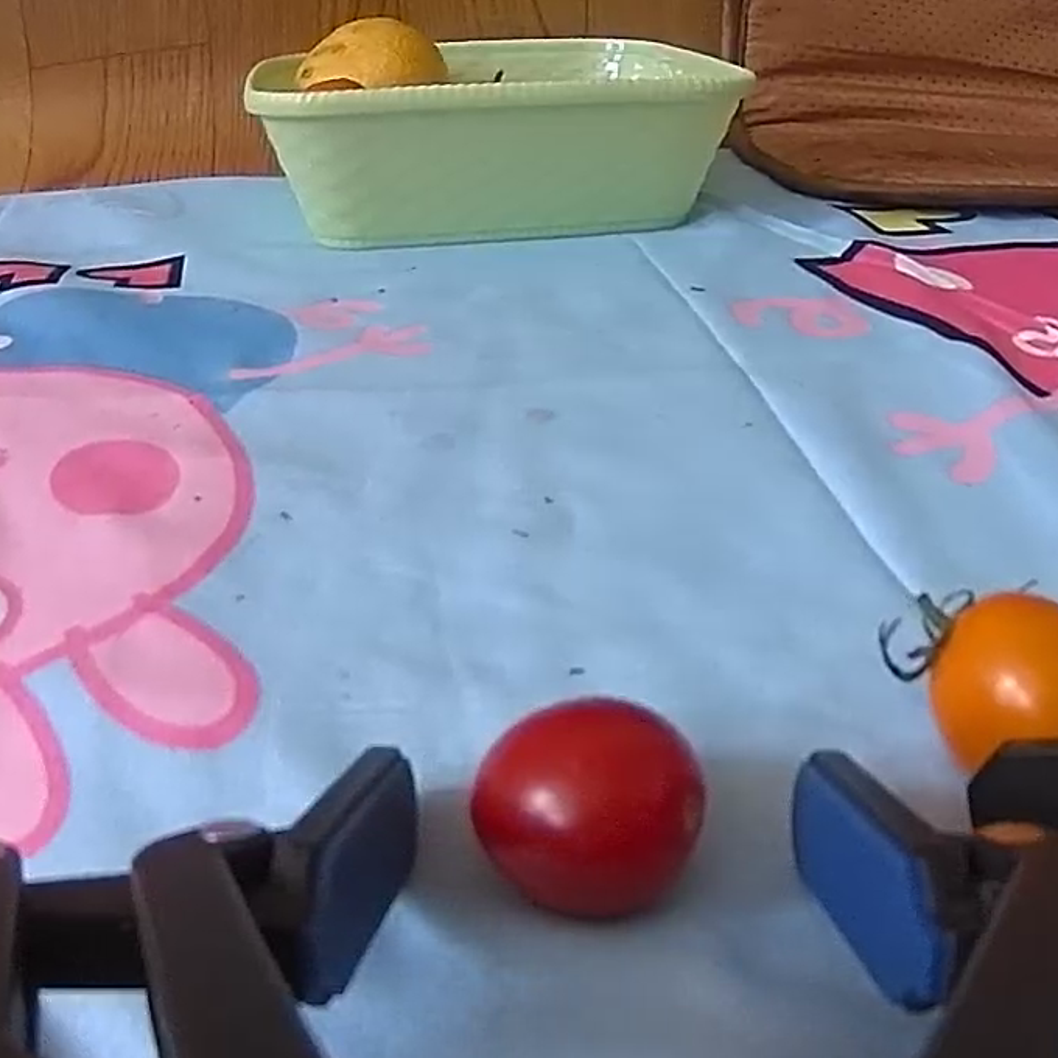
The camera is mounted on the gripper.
Camera-to-green basket range? -> The green basket sits 35.0cm from the camera.
I need the width of the red tomato at (588,798). -> Edge to edge, the red tomato at (588,798) spans 2.8cm.
Checking: how far is the red tomato at (588,798) from my camera right now? -> The red tomato at (588,798) has a depth from the camera of 13.8cm.
